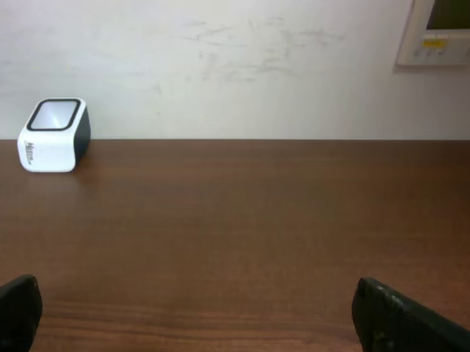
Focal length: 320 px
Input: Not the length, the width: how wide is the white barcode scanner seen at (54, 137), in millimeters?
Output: about 113 mm
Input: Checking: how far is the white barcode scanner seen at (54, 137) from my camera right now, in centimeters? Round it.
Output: about 49 cm
